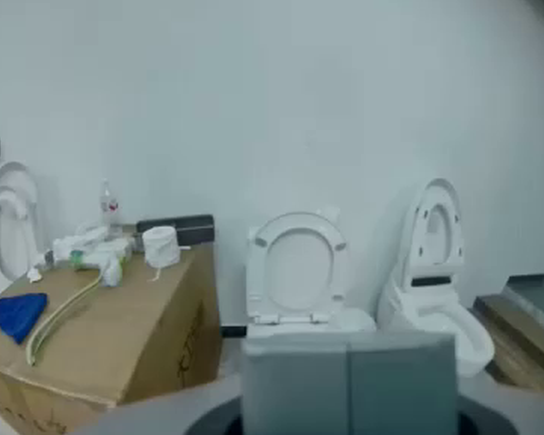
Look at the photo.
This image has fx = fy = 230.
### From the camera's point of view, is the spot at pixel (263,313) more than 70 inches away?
no

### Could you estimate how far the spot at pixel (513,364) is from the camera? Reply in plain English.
That's 26 inches.

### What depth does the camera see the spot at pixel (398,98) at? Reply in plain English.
It's 35 inches away.

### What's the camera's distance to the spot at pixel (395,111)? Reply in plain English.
The depth is 36 inches.

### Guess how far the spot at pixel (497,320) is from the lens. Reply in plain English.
It's about 40 inches away.

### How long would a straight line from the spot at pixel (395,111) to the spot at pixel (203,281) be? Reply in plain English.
About 43 inches, straight-line.

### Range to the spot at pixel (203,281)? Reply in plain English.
It's roughly 35 inches from the lens.

